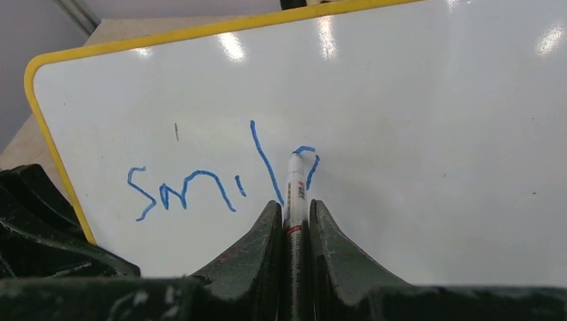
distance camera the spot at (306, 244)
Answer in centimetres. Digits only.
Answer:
12.0
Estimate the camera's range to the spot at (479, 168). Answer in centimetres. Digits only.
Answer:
18.1
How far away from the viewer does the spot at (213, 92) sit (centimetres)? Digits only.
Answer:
21.0
